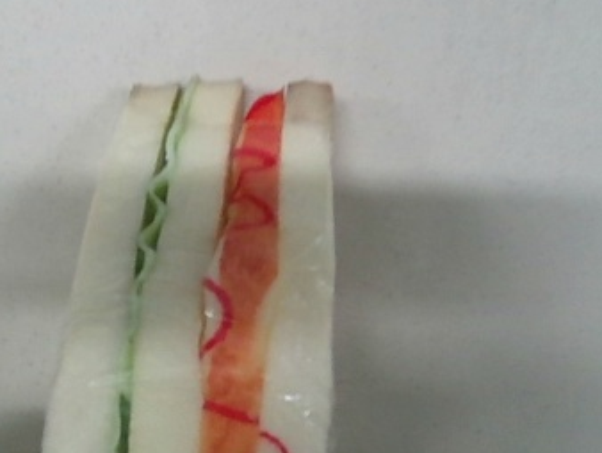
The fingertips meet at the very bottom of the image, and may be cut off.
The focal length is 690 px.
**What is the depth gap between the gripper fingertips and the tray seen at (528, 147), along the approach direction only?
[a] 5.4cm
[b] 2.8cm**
b

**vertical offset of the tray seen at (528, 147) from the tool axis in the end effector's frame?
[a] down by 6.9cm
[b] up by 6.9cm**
b

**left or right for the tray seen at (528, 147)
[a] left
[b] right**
b

